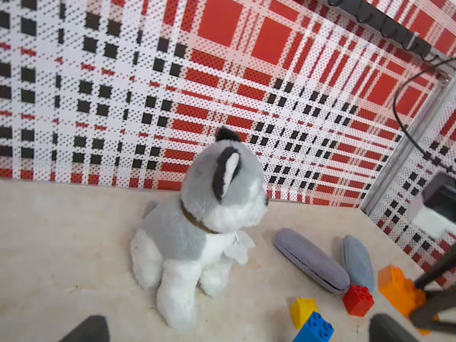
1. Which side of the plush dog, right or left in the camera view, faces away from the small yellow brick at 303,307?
left
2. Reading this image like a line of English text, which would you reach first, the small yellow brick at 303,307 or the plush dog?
the plush dog
